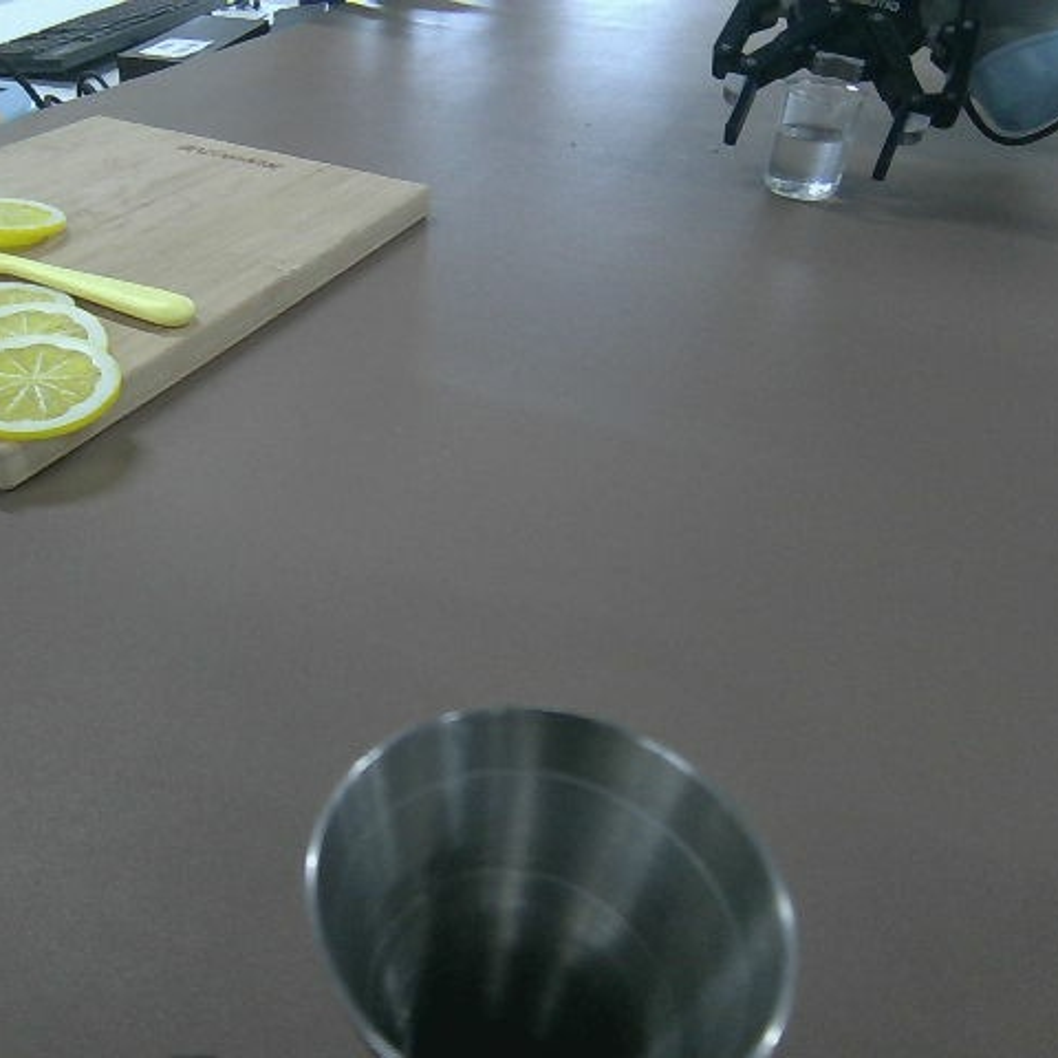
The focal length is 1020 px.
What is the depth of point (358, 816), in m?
0.11
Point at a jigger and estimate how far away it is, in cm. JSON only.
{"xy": [532, 887], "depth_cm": 12.5}
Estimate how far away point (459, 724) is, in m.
0.12
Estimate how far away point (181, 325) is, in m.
0.41
